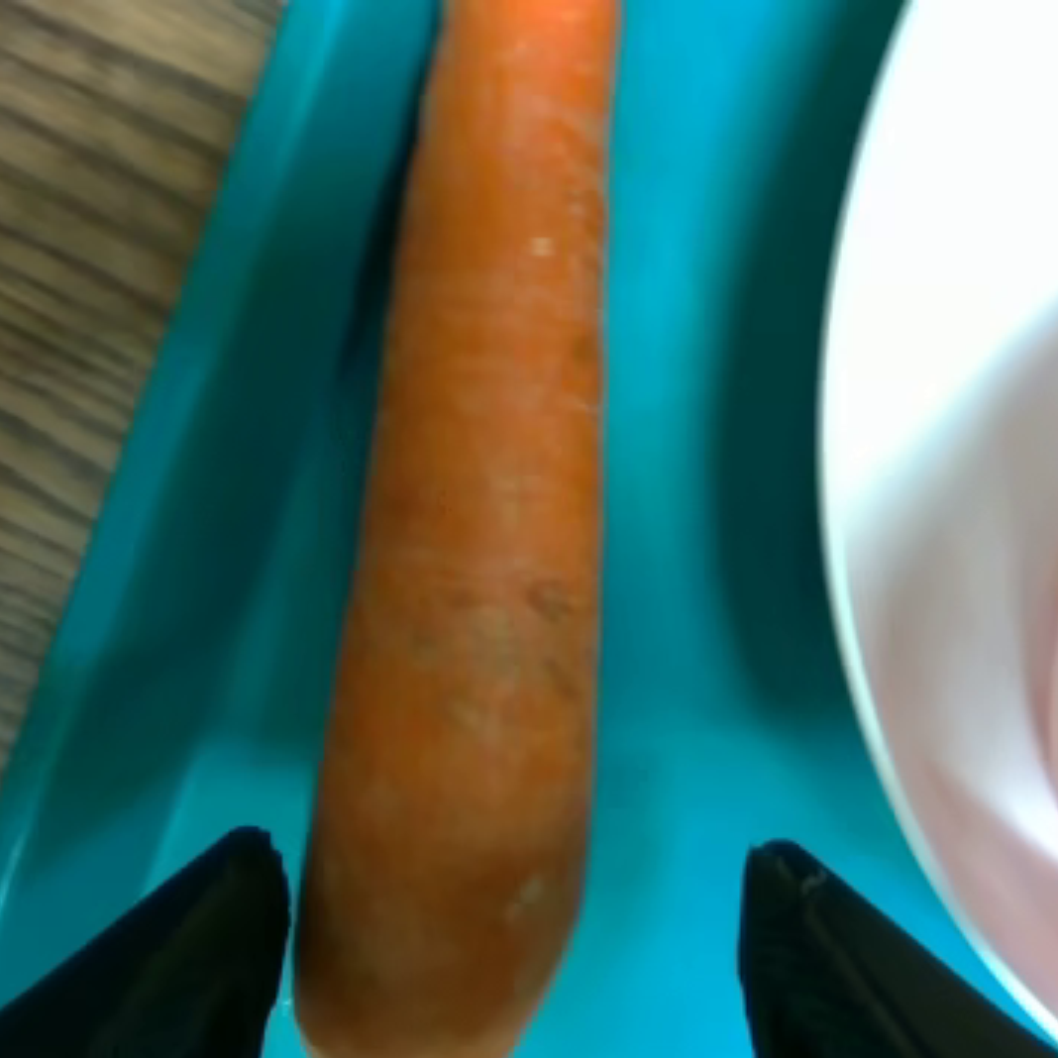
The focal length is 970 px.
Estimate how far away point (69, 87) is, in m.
0.102
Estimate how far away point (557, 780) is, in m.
0.084
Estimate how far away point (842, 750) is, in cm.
11.9
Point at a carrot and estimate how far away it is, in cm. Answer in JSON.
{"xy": [444, 866], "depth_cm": 8.0}
